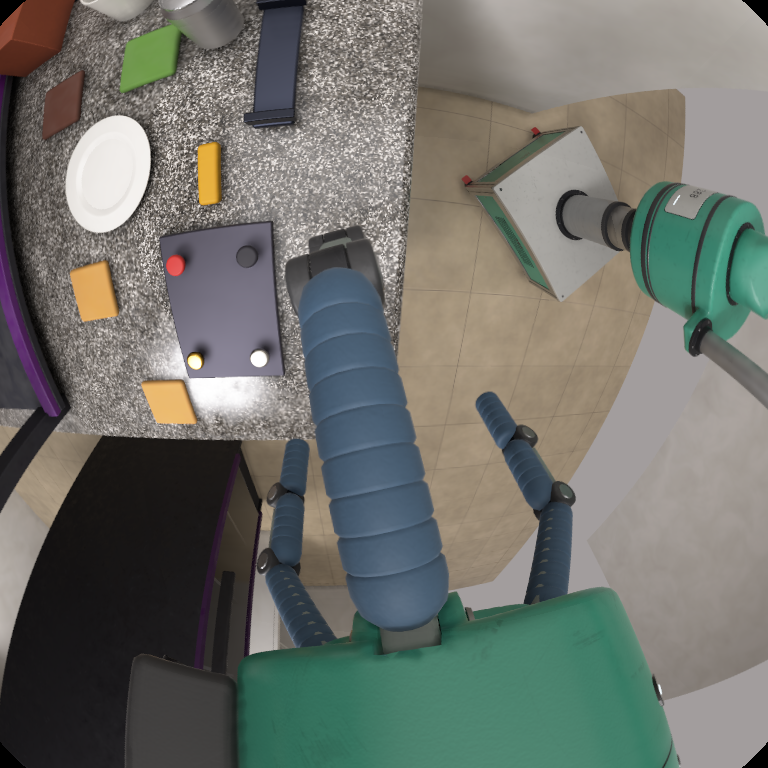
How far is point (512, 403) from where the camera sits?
1808 millimetres

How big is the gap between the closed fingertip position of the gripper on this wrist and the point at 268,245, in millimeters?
271

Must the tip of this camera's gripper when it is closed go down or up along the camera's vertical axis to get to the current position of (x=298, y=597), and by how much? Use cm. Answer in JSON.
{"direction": "down", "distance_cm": 9.0}

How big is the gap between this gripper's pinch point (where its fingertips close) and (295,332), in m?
0.286

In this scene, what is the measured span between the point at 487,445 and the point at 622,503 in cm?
285.5

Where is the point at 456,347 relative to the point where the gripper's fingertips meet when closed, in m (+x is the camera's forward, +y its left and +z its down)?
(1.367, -0.364, -0.178)

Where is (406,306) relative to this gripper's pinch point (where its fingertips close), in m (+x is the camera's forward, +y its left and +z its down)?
(1.216, -0.104, -0.345)

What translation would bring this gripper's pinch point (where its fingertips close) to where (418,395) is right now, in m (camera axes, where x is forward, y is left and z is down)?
(1.506, -0.187, 0.065)

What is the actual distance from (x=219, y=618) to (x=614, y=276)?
254.5 cm

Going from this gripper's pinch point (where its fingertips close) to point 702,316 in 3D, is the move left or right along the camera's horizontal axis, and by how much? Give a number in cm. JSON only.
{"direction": "right", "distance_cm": 64.8}

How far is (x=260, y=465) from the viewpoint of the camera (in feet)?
6.063

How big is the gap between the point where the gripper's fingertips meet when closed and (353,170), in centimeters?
28.8

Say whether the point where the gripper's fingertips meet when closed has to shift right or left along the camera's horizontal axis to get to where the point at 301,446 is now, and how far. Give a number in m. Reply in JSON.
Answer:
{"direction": "left", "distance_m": 0.048}

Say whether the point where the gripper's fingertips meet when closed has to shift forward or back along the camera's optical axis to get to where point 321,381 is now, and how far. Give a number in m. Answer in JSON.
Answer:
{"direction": "back", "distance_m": 0.128}

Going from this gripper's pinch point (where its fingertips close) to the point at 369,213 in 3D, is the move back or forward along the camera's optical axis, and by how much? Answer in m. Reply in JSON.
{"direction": "forward", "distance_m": 0.173}

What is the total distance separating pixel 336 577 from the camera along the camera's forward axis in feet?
9.706

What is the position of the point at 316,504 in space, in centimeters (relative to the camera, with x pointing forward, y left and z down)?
(213.1, 48.5, 86.7)

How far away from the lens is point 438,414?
1.777m

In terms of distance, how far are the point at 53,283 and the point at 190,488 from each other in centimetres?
135.4

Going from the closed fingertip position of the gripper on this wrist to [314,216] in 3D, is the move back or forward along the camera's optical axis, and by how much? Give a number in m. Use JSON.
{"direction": "forward", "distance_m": 0.166}
